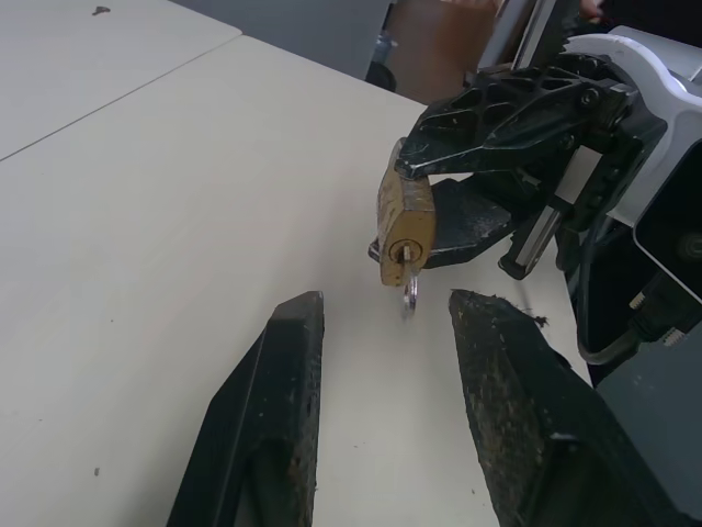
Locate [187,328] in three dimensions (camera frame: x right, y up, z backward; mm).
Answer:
(-81, -31, -212)

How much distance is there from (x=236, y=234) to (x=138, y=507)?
0.156 m

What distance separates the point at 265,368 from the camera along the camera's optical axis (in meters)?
0.069

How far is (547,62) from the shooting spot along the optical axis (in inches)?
5.27

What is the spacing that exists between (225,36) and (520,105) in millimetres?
483

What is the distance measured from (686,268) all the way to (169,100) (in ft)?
1.217

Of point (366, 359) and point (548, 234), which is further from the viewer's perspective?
point (366, 359)

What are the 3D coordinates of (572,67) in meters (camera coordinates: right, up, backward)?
(0.070, 0.063, -0.135)

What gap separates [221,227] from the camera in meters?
0.268

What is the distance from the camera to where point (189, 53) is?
439 mm

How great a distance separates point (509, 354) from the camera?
7.0 cm

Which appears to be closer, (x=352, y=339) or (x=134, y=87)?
(x=352, y=339)

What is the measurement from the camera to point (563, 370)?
6.8cm

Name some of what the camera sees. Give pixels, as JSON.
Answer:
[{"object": "key", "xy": [408, 287]}]

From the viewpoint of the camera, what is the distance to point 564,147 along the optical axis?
0.129 metres

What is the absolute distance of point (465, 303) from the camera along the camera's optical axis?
97 mm

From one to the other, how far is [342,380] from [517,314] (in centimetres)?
14.4
